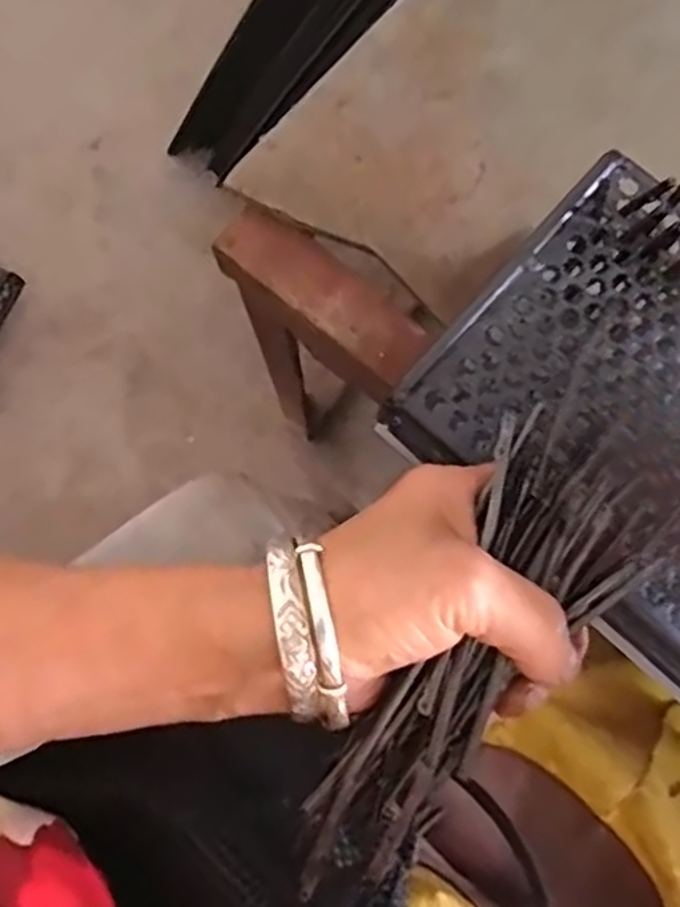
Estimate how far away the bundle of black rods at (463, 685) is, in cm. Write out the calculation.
Endpoints: (561, 411), (309, 895)
Real size ≈ 18.0 cm
Apparent size = √((561 - 309)² + (895 - 411)²) = 546 px
Focal length ≈ 750 px
Depth = focal length · real size / apparent size = 750 · 18.0 / 546 = 24.7 cm
